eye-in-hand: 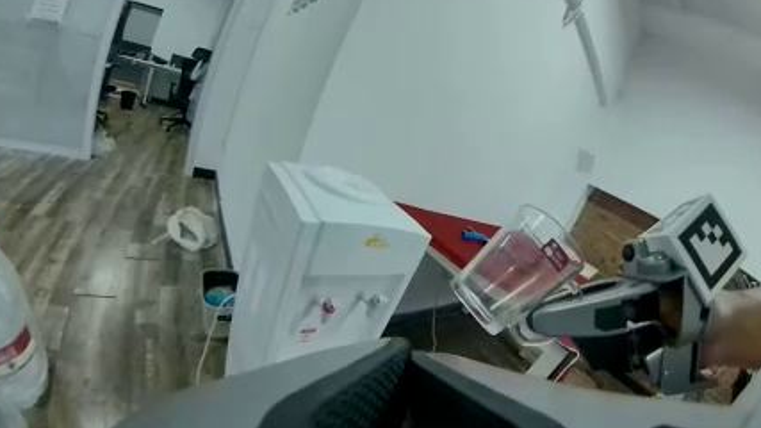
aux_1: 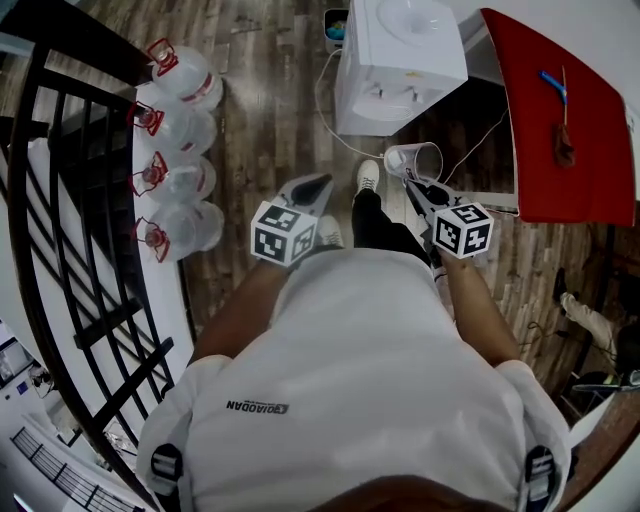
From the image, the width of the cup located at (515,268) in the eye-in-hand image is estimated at 6.9 cm.
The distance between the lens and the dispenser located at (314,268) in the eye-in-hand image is 41.8 cm.
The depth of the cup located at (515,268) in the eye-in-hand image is 21.9 cm.
